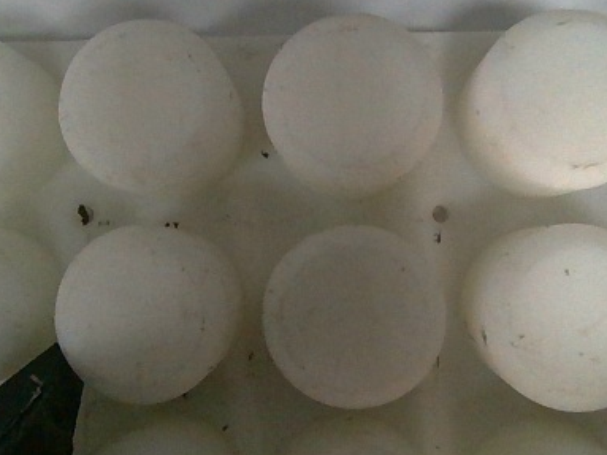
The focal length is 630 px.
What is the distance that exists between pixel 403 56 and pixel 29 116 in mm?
57

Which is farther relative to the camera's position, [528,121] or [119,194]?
[119,194]

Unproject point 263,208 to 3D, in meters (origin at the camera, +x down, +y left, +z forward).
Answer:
(-0.003, 0.007, 0.105)

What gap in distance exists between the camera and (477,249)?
103 millimetres

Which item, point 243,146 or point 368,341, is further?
point 243,146

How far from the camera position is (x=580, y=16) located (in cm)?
8.7

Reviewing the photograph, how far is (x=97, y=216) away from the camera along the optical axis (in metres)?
0.106

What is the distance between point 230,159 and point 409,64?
0.030 metres

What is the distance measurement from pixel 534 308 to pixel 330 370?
2.8cm

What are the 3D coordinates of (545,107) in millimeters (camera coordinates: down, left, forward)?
(-16, -33, 85)

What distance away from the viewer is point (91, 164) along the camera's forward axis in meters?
0.089

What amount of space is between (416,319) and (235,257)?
1.31 inches

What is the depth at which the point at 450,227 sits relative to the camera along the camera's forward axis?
0.338ft

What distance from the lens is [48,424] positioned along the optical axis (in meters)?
0.085

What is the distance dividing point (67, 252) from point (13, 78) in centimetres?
3.0

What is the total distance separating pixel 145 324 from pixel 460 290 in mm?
49

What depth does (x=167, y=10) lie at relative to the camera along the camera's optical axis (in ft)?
0.376

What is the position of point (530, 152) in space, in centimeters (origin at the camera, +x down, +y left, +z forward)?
(-1.0, -3.1, 8.6)

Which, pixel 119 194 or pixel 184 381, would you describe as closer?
pixel 184 381

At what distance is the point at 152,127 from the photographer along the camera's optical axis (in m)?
0.088

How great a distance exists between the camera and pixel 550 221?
0.103m
